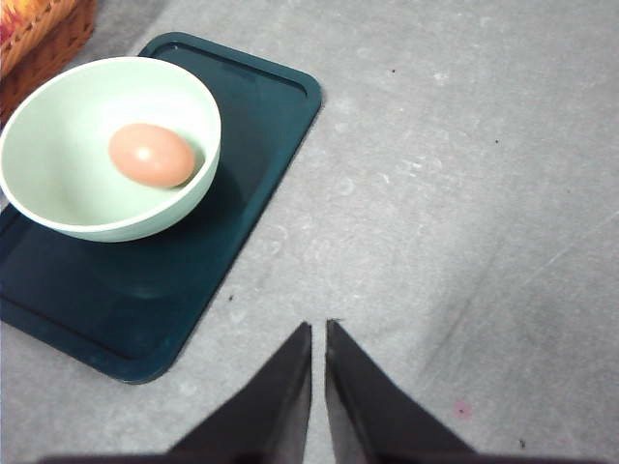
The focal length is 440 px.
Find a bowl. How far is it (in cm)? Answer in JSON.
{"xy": [61, 179], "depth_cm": 30.0}
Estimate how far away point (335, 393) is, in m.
0.096
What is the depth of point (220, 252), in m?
0.299
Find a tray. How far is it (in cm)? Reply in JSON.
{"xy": [119, 306], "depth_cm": 28.4}
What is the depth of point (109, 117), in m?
0.321
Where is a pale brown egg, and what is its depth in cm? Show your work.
Pixel: (149, 154)
Edge pixels: (142, 183), (160, 127)
Apparent span = √((160 - 142)² + (183 - 127)²) = 59 px
Actual span ≈ 4.2 cm
Depth = focal length · actual span / apparent span = 440 · 4.2 / 59 = 31.3 cm
